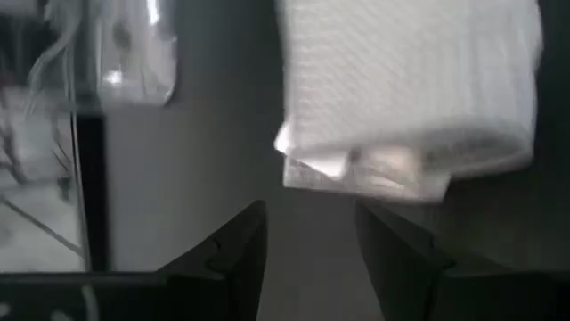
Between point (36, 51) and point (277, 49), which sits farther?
point (36, 51)

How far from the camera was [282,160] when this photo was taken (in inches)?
8.36

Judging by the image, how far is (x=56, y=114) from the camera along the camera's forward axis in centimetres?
34.0

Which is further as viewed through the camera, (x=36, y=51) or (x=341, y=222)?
(x=36, y=51)

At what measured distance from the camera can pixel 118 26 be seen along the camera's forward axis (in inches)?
11.18

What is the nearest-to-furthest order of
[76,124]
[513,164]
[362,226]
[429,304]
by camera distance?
1. [429,304]
2. [362,226]
3. [513,164]
4. [76,124]

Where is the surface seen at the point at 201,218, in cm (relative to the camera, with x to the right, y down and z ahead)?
(-7.9, 5.1, 26.5)

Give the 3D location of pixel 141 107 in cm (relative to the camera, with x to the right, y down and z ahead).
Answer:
(-14.6, -5.5, 28.6)

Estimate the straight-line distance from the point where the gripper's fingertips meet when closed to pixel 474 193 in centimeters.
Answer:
10.2

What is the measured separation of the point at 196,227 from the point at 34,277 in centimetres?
24.7

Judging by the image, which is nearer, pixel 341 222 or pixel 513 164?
pixel 513 164

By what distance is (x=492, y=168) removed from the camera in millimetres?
148

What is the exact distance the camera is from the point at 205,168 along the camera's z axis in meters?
0.254

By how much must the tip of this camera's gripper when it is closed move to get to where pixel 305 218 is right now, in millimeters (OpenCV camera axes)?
(3, 21, 100)

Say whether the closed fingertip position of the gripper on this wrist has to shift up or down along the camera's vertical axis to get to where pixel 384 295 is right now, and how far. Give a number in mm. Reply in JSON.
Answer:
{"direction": "down", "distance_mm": 20}

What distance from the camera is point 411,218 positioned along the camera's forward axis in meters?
0.173

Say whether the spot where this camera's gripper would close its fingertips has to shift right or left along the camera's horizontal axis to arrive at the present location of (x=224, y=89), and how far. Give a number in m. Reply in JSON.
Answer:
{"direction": "left", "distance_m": 0.060}

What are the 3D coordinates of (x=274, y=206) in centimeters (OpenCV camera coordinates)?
(-1.0, 3.3, 22.2)

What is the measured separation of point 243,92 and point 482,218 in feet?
0.575

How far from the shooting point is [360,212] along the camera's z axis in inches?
4.08

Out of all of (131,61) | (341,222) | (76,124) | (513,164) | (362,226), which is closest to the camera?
(362,226)

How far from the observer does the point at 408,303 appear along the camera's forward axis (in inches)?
2.75

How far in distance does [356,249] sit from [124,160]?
0.264 meters

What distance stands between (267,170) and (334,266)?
84 mm

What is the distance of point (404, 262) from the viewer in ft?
0.233

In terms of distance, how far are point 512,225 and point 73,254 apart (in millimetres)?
487

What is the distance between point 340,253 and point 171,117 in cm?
19.1
